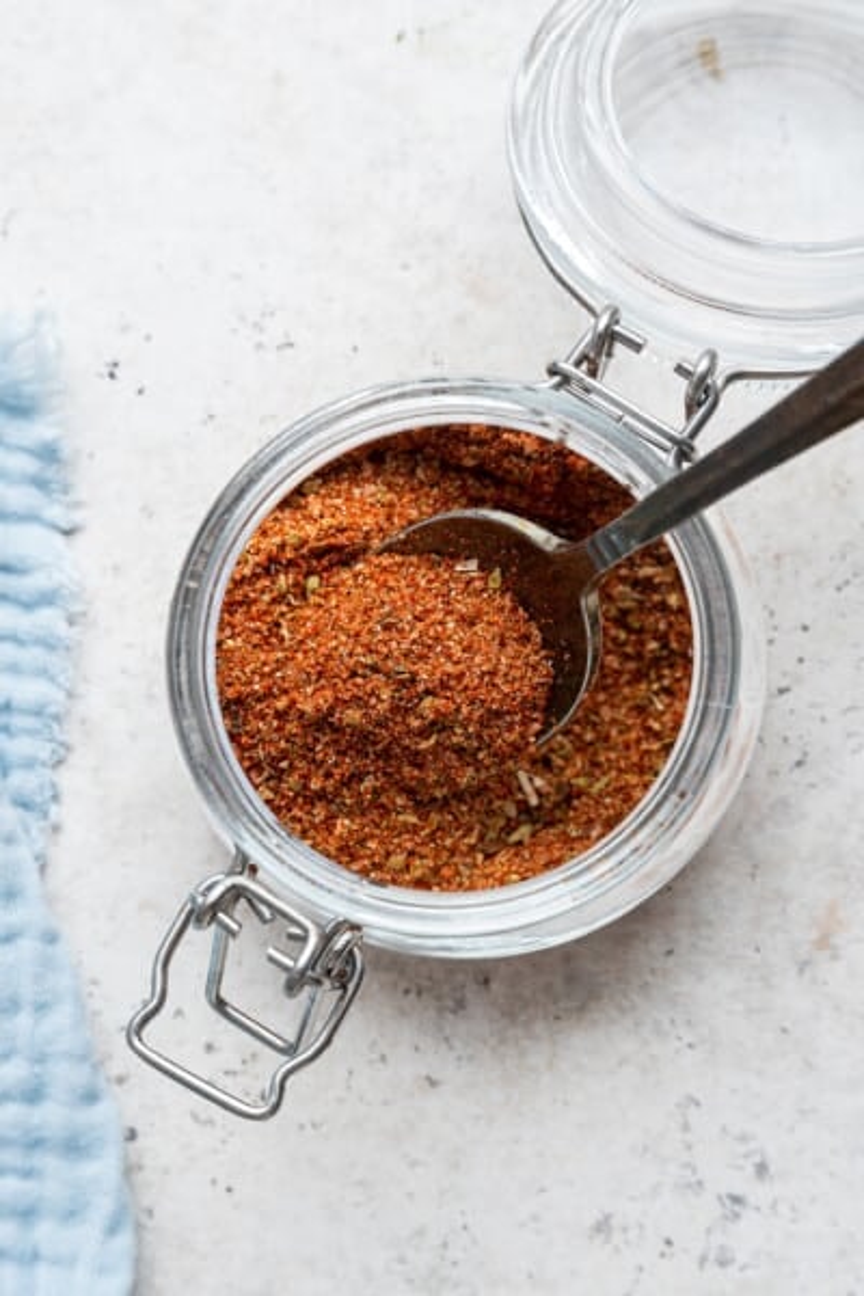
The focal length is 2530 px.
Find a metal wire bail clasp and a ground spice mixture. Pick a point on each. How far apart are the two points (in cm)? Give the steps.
Metal wire bail clasp: pixel (297, 966), depth ≈ 35.1 cm
Ground spice mixture: pixel (441, 668), depth ≈ 36.0 cm
Gap across the image ≈ 4.6 cm
Depth gap = 36.0 - 35.1 = 0.9 cm
Straight-line distance = √(gap across the image² + depth gap²) = √(4.6² + 0.9²) = 4.7 cm
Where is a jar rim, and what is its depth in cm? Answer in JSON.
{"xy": [549, 891], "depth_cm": 36.8}
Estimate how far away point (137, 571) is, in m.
0.40
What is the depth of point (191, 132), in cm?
40.7
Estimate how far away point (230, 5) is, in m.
0.41
